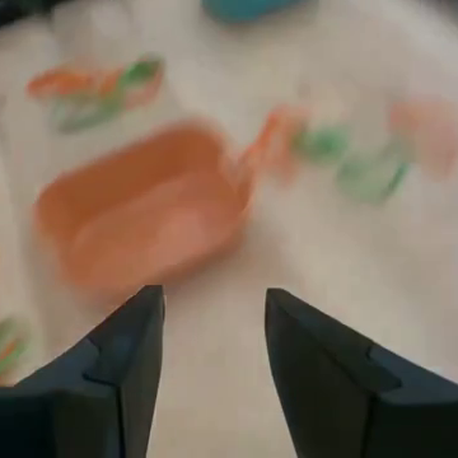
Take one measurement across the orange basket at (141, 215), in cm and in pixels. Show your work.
Actual span ≈ 11.0 cm
Edge pixels: (124, 148), (184, 273)
Span in pixels = √((184 − 124)² + (273 − 148)²) = 139 px
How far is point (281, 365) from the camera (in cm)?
9.2
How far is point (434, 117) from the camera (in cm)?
36.8
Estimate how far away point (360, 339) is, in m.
0.08
